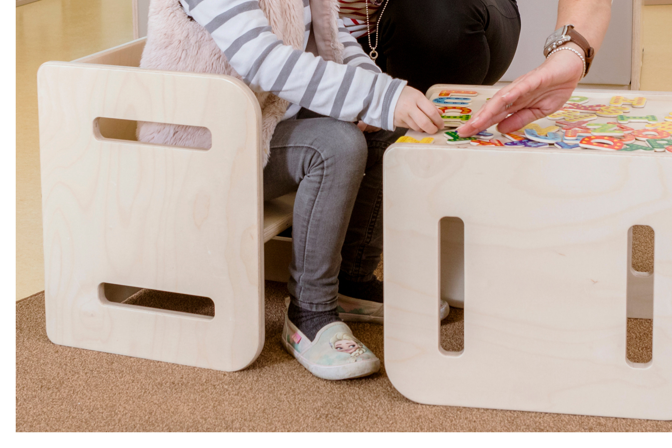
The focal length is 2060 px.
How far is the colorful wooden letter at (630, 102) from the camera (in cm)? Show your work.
Endpoints: (609, 101), (646, 102)
Real span ≈ 5.2 cm
Apparent span = √((646 − 609)² + (102 − 101)²) = 37 px
Depth = focal length × real span / apparent span = 2060 × 5.2 / 37 = 289.5 cm
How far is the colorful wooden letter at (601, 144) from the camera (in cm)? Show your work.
Endpoints: (579, 142), (624, 144)
Real span ≈ 5.9 cm
Apparent span = √((624 − 579)² + (144 − 142)²) = 45 px
Depth = focal length × real span / apparent span = 2060 × 5.9 / 45 = 270.1 cm
